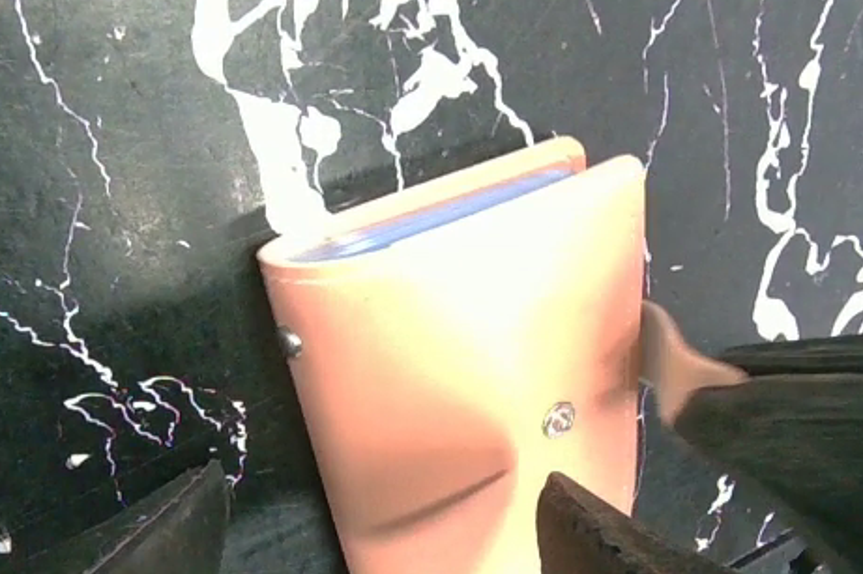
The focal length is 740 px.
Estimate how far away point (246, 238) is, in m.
0.131
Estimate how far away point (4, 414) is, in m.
0.124
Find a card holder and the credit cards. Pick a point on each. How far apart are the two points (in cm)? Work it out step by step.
Card holder: at (455, 397), depth ≈ 14.2 cm
Credit cards: at (427, 215), depth ≈ 13.6 cm
Offset in the image plane ≈ 3.4 cm
Depth offset = 14.2 - 13.6 = 0.6 cm
Distance = √(offset in the image plane² + depth offset²) = √(3.4² + 0.6²) = 3.5 cm
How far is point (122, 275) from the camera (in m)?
0.124
